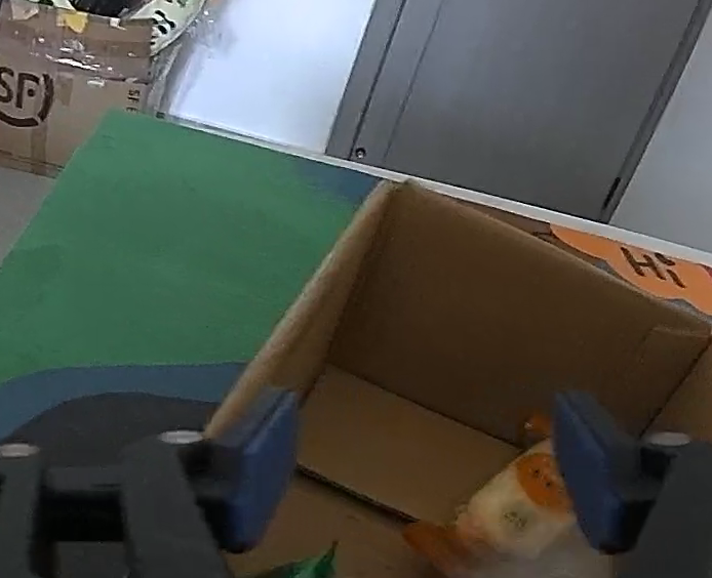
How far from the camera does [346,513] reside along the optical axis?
273 mm

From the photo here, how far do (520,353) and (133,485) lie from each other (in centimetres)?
23.9

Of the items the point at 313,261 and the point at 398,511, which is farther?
the point at 313,261

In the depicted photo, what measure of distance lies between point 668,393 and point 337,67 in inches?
66.78

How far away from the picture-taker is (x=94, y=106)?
1569 mm

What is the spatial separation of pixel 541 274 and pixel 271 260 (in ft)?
0.56

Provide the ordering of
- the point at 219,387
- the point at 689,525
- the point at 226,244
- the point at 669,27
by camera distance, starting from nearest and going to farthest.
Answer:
the point at 689,525, the point at 219,387, the point at 226,244, the point at 669,27

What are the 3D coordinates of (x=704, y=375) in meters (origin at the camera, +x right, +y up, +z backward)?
(0.134, -0.036, -0.274)

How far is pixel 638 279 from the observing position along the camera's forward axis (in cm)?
53.7

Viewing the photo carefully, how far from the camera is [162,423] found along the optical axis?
294mm

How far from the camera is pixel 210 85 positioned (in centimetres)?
188.3

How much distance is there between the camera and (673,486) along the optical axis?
0.288 feet

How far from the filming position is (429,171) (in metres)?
2.06

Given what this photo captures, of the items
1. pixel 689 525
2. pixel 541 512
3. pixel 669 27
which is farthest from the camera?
pixel 669 27

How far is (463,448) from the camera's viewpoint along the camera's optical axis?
1.049 feet

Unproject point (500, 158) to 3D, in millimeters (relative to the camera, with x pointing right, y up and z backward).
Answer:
(394, 358, -2052)

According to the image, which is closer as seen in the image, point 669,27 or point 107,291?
point 107,291

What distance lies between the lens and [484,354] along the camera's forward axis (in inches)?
12.38

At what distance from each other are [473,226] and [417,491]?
106mm

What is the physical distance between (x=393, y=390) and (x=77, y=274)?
15.9cm

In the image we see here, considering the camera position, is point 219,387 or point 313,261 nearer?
point 219,387

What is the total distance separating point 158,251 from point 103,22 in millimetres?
1263

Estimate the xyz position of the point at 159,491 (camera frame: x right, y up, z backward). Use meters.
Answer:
(-0.024, -0.025, -0.089)
